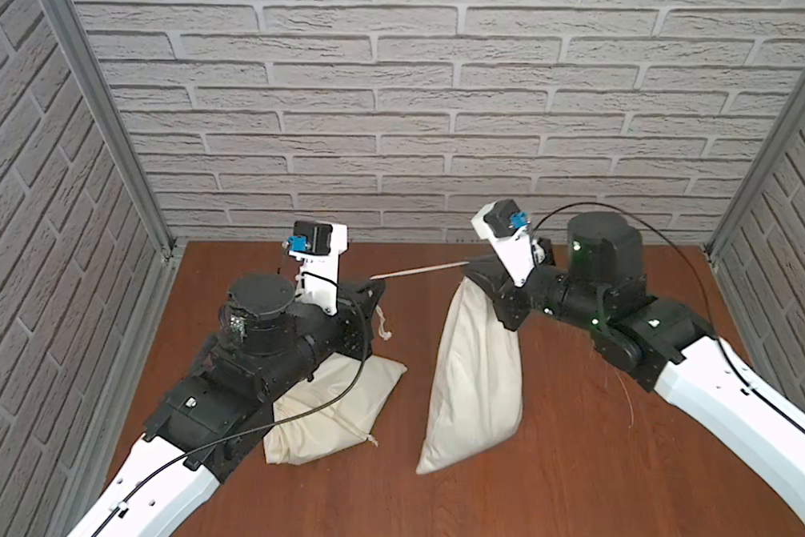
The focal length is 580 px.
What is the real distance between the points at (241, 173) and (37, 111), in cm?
35.6
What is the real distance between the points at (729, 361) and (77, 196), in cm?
96.5
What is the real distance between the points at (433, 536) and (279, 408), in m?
0.30
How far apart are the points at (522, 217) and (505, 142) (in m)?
0.54
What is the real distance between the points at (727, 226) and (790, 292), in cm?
21.4
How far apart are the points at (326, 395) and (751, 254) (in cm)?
88.3
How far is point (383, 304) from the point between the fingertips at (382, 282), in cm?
2.8
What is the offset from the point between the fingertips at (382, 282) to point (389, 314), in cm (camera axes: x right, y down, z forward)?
0.7, 3.8, 1.7
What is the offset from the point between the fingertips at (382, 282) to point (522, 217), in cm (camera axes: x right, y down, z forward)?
14.6, -6.4, -7.8
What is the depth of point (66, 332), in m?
0.92
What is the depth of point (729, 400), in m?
0.49
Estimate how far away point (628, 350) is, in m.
0.54
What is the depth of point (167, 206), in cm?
119.4
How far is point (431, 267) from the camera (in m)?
0.70
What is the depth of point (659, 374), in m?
0.53
